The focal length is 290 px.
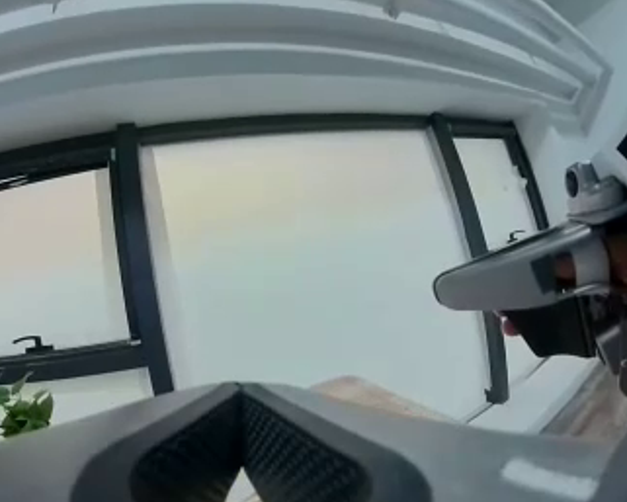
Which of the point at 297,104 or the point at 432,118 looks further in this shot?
the point at 432,118

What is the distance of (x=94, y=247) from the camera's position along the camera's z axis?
88.9cm

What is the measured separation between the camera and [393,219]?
145.0 centimetres

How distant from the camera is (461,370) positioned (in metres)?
1.497

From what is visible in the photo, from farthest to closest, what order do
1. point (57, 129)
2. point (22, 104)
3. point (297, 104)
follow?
point (297, 104) > point (57, 129) > point (22, 104)

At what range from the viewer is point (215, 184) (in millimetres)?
1129

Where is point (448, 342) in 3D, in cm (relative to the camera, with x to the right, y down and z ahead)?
(69.3, 45.9, 147.9)

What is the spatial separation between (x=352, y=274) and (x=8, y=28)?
63.27 inches

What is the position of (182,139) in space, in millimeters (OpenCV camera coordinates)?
(-526, -469, 1085)

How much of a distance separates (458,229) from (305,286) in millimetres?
952

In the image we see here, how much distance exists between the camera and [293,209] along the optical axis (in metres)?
1.249

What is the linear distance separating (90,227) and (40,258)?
23.8 centimetres

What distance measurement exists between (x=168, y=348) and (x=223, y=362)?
21.4 cm

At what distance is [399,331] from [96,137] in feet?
5.064

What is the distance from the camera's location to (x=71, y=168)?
0.859 m

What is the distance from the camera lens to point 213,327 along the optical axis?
1050 mm

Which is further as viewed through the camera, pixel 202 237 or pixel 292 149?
pixel 292 149

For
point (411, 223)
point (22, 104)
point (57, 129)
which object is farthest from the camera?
point (411, 223)

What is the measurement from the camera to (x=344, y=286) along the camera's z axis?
4.226ft

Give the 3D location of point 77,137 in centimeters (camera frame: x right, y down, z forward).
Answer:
(-90.0, -45.2, 85.8)

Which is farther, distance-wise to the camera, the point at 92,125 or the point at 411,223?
the point at 411,223

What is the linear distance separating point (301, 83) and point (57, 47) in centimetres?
91.0

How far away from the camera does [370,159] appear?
1.456 meters
